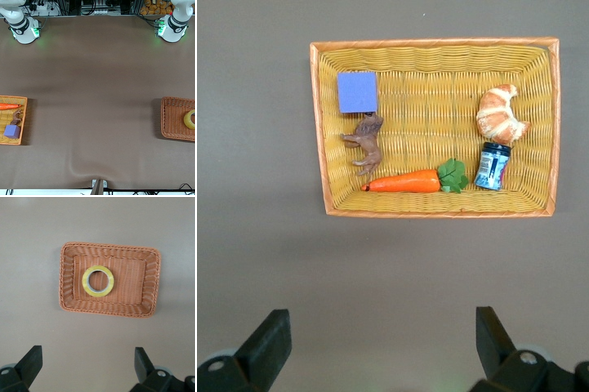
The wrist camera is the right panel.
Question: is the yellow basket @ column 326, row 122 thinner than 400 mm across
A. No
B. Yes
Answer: B

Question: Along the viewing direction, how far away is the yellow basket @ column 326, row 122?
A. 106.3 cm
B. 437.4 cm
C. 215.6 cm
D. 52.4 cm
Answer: D

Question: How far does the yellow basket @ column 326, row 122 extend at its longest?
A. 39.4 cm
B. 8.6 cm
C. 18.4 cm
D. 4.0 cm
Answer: A

